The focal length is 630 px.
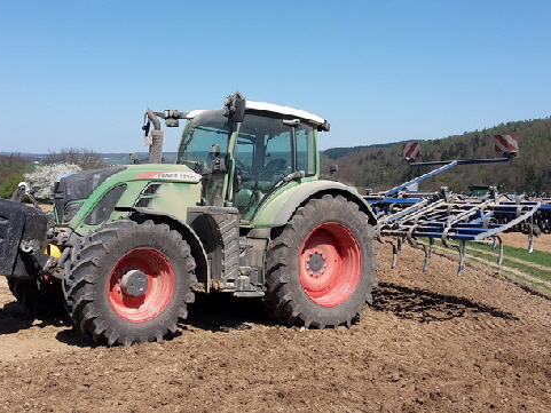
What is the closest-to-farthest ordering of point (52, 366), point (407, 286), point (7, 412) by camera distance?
point (7, 412), point (52, 366), point (407, 286)

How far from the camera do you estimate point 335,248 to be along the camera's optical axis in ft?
24.1

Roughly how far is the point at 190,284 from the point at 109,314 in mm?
836

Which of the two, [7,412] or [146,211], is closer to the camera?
[7,412]

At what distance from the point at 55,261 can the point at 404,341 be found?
3.50m

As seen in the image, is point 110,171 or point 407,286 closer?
point 110,171

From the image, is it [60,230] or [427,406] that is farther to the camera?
[60,230]

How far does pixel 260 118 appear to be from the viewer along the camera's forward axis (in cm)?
697

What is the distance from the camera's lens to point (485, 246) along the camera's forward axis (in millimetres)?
18628

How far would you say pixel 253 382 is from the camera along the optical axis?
484 centimetres

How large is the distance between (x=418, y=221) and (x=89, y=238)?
14.7 ft

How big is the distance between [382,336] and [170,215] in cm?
256

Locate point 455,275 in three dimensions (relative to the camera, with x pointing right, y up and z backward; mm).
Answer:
(3228, -1236, -11587)

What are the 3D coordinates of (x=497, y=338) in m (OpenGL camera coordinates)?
(2.35, -1.40, -6.85)

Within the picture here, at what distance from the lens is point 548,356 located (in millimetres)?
6116

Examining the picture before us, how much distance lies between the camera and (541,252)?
63.3ft

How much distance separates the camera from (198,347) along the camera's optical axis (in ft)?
19.0

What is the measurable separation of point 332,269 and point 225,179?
1.69 metres

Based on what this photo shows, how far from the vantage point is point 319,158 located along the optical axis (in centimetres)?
752

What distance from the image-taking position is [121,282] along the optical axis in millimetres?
5608

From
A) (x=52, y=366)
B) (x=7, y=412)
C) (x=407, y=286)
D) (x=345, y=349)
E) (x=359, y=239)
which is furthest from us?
(x=407, y=286)

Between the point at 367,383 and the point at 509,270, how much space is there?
8.89m

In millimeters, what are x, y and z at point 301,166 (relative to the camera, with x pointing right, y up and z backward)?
(301, 462, -7317)
